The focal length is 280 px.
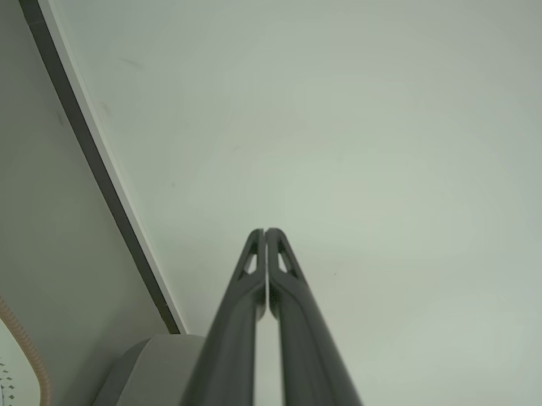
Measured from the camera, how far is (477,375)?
3.286ft

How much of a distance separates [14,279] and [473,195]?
991 millimetres

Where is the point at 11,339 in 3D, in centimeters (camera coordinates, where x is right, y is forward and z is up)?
(-33.3, 31.5, -17.4)

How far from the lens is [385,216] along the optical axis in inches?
27.98

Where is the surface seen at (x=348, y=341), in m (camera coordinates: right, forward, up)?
(0.273, 0.950, -0.491)

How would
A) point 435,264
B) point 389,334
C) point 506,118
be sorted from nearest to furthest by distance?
point 506,118 < point 435,264 < point 389,334

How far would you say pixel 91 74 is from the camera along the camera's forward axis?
57.5 centimetres

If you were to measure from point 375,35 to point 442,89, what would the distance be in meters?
0.179

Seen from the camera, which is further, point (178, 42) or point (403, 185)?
point (403, 185)

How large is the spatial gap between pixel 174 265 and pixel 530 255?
39.66 inches

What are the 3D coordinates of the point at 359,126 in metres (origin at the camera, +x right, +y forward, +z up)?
(0.192, 0.610, 0.166)

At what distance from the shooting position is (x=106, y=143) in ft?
2.115

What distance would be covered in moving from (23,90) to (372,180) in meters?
0.769

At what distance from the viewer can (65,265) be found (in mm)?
568

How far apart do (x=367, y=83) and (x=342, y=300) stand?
62.4 cm

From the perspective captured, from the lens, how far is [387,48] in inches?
21.26

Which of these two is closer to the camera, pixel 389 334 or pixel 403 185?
pixel 403 185

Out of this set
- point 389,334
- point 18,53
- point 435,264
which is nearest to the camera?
point 18,53

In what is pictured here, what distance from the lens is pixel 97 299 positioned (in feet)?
2.133

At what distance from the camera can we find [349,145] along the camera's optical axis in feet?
2.067

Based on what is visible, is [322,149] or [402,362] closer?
[322,149]

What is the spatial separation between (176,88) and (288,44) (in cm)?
24.8

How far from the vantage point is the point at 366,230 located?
0.733 meters
